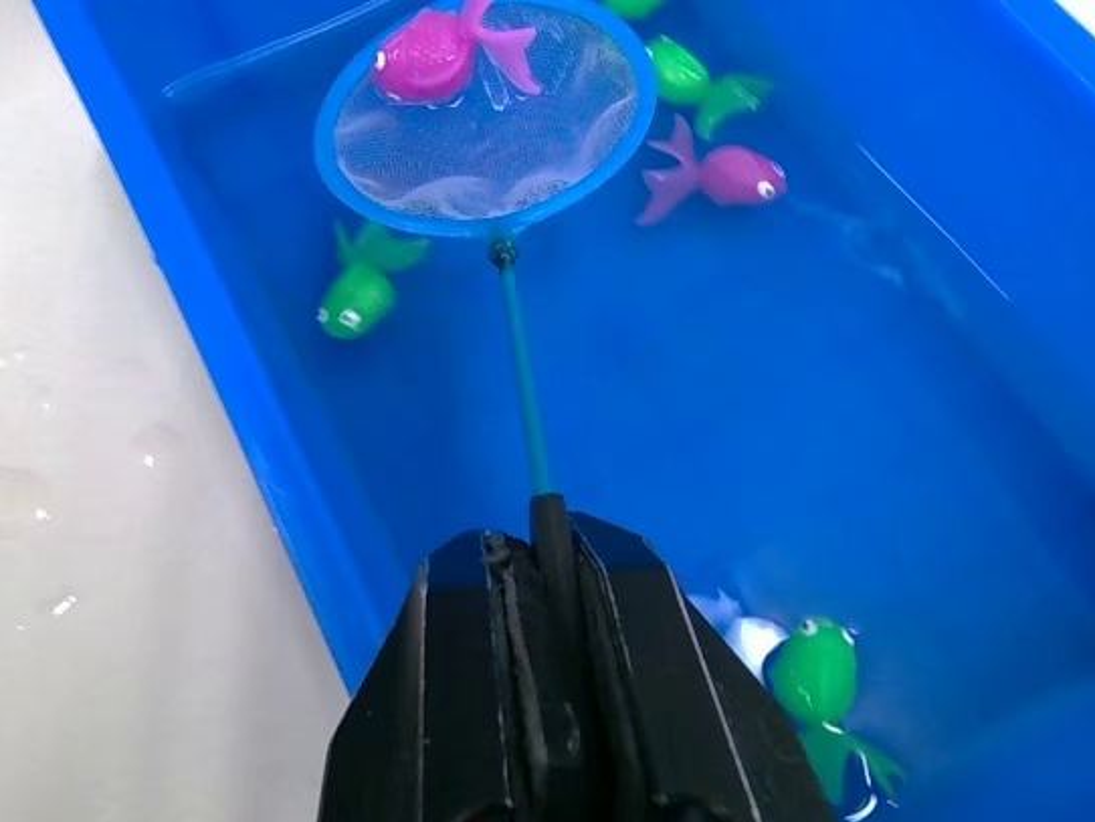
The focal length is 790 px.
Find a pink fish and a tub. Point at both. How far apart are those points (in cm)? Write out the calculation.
Pink fish: pixel (427, 59), depth: about 17.8 cm
Tub: pixel (849, 394), depth: about 19.5 cm
Difference in the image plane: about 12.7 cm
Depth difference = 19.5 - 17.8 = 1.7 cm
Distance = sqrt(difference in the image plane^2 + depth difference^2) = sqrt(12.7^2 + 1.7^2) = 12.8 cm
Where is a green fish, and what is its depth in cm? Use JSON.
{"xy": [358, 301], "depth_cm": 20.2}
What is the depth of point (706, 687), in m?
0.063
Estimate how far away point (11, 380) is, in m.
0.240
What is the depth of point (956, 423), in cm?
19.0
